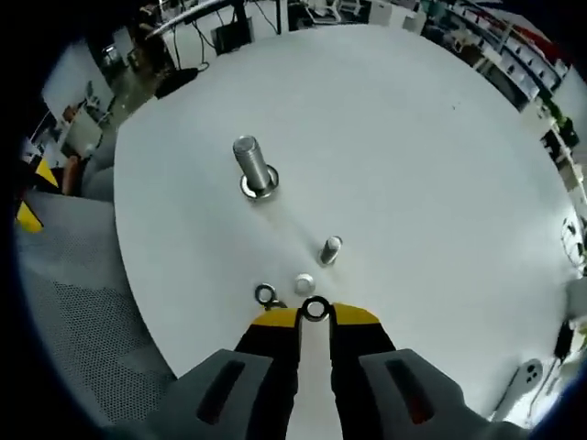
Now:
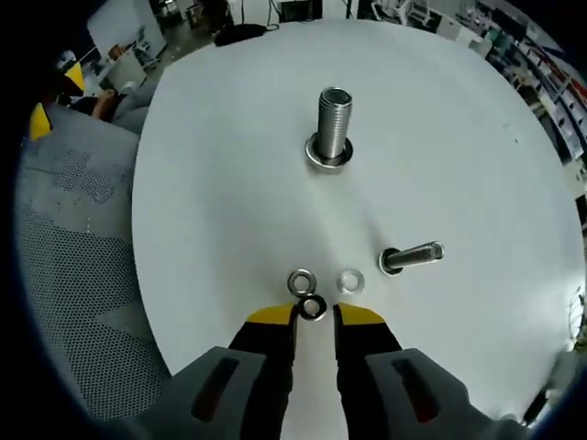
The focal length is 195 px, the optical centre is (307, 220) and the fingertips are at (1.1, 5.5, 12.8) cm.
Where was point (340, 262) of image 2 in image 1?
[291, 269]
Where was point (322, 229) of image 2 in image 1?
[269, 247]
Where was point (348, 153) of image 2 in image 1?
[274, 180]
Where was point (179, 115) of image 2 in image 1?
[141, 177]
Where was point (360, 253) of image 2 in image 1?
[304, 258]
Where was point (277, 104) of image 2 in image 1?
[217, 149]
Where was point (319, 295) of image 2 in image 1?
[281, 301]
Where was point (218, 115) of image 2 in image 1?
[172, 171]
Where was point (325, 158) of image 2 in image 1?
[258, 190]
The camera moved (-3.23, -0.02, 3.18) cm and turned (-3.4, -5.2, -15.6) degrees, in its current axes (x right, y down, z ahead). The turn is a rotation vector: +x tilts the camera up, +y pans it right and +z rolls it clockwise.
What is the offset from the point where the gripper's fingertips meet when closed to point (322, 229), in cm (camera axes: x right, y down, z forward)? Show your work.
Same point in image 1: (269, 247)
Lens distortion: small
Corrected for the turn = (269, 247) rotated by (3.4, 5.2, 15.6) degrees = (283, 227)
Shift in x = 283 - 322 = -39 px
Pixels from centre = 283 - 307 = -24 px
Depth = (focal length * move right - pixels from centre * move ahead) / shift = (195 * (-3.23) - (-24) * 3.18) / (-39) = (-629.85 - (-76.32)) / (-39) = -553.53 / (-39) = 14.2 cm
Right of the camera = (x - centre x) * depth / focal length = (322 - 307) * 14.2 / 195 = 1.1 cm
Down from the camera = (y - centre y) * depth / focal length = (229 - 220) * 14.2 / 195 = 0.7 cm
Offset = (right, down, depth) - fingertips = (1.1, 0.7, 14.2) - (1.1, 5.5, 12.8) = (0.0, -4.8, 1.4) cm
Would closing now pinch that exact spot? no
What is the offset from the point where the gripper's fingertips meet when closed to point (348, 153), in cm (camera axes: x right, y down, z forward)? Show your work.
Same point in image 1: (274, 180)
Lens distortion: small
Corrected for the turn = (274, 180) rotated by (3.4, 5.2, 15.6) degrees = (305, 163)
Shift in x = 305 - 348 = -43 px
Pixels from centre = 305 - 307 = -2 px
Depth = (focal length * move right - pixels from centre * move ahead) / shift = (195 * (-3.23) - (-2) * 3.18) / (-43) = (-629.85 - (-6.36)) / (-43) = -623.49 / (-43) = 14.5 cm
Right of the camera ~ 3.2 cm
Down from the camera ~ -5.3 cm
Offset = (right, down, depth) - fingertips = (3.2, -5.3, 14.5) - (1.1, 5.5, 12.8) = (2.1, -10.8, 1.7) cm
Would closing now pinch that exact spot? no
